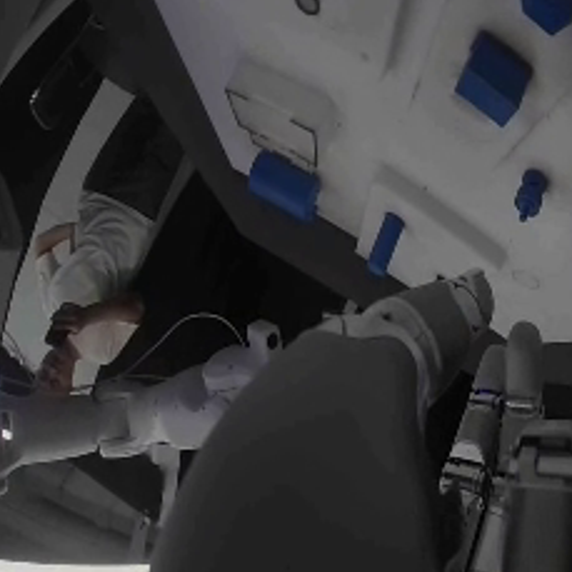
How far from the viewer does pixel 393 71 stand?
0.147 m

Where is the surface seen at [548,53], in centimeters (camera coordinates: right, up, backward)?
(7.5, 6.7, -8.1)

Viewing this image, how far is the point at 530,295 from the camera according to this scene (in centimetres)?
20.7

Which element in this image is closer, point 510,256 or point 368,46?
point 368,46

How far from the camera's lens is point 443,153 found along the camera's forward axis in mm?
168

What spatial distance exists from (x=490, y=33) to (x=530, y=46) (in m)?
0.014

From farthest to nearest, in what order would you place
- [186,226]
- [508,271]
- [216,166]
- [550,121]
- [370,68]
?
[186,226], [216,166], [508,271], [370,68], [550,121]

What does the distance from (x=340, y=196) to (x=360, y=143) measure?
0.083 m

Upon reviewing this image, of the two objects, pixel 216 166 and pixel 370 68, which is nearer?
pixel 370 68

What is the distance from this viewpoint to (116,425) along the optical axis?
0.534 meters

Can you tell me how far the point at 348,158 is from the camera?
238 millimetres

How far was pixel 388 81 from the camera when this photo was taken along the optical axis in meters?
0.154

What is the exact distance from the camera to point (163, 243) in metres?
1.692

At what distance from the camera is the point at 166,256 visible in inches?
65.97

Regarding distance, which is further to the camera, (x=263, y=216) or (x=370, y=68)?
(x=263, y=216)

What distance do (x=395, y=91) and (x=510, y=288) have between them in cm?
15.4

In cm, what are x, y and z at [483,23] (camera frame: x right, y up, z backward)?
(5.7, 7.4, -9.1)

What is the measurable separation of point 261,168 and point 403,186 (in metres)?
0.132

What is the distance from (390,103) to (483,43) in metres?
0.074

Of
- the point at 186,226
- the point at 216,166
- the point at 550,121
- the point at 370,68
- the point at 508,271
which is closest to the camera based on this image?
the point at 550,121

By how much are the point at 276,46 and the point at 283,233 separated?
37.6 centimetres

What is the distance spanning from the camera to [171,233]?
5.560 feet

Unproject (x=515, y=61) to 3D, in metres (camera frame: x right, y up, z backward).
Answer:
(0.070, 0.067, -0.091)
